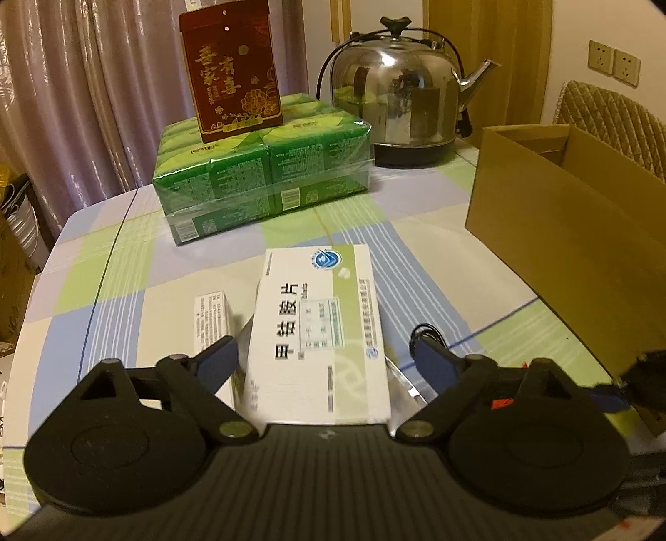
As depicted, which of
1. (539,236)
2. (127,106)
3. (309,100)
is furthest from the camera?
(127,106)

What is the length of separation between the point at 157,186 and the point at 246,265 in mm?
131

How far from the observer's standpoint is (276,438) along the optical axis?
2.25 inches

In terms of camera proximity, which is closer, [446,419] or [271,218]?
[446,419]

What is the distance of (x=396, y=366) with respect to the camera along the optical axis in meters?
0.224

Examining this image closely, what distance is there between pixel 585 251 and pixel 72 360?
0.485m

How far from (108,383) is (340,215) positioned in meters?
0.325

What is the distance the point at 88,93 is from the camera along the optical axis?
795mm

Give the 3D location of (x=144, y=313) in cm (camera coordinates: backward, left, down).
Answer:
(-26.9, 18.3, 4.8)

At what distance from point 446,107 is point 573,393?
19.19 inches

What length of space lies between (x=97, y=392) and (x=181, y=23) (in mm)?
348

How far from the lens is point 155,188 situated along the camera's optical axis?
28.8cm

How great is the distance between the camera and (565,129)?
0.301 m

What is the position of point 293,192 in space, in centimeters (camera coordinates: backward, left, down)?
(-36.0, 4.1, -8.7)

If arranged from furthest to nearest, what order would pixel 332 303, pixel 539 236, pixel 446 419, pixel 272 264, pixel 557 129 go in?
pixel 557 129 → pixel 539 236 → pixel 272 264 → pixel 332 303 → pixel 446 419

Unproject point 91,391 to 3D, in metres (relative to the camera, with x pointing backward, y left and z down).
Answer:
(-0.065, 0.068, 0.036)

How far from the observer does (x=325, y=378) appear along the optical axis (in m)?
0.142

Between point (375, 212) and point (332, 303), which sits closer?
point (332, 303)

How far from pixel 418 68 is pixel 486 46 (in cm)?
33.9

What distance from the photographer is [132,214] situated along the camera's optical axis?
1.344 ft

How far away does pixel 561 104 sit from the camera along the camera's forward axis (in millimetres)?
586

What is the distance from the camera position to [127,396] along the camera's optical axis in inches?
2.57

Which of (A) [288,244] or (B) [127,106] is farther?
(B) [127,106]
